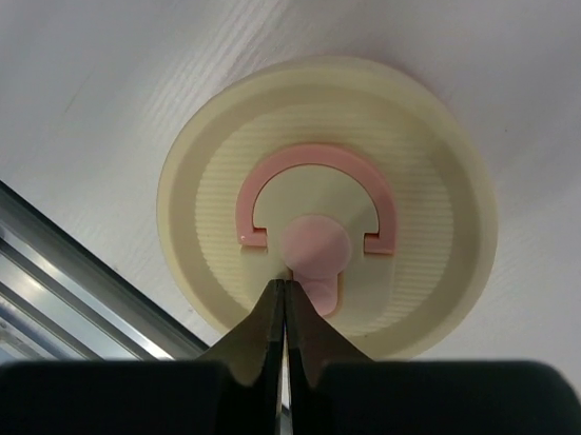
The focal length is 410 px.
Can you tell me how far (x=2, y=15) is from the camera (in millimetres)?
191

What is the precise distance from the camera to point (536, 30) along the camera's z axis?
0.164 metres

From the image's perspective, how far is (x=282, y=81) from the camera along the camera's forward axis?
0.417ft

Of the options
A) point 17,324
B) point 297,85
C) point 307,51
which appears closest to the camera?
point 297,85

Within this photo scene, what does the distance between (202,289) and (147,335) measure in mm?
122

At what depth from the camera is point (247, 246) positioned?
147 mm

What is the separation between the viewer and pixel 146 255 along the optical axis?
0.753 ft

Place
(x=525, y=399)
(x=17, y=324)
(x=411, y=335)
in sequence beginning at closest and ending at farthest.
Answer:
(x=525, y=399) < (x=411, y=335) < (x=17, y=324)

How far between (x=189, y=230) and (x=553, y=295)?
181 mm

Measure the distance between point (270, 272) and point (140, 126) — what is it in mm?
106

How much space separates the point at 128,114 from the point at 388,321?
0.153m

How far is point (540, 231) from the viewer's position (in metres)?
0.194

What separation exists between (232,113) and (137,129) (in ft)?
0.296

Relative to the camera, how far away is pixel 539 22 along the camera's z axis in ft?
0.535

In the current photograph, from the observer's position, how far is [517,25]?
164 millimetres

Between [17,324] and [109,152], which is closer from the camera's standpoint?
[109,152]

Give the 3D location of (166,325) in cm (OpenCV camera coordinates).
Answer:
(-7.7, 6.7, 25.1)

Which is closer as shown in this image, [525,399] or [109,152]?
[525,399]

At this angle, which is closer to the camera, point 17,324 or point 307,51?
point 307,51

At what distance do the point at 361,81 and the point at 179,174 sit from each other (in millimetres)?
66

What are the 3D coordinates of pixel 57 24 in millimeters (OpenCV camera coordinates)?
(-106, -88, 189)

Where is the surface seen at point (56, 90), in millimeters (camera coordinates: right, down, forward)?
(-113, -62, 200)

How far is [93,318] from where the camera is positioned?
0.254 meters
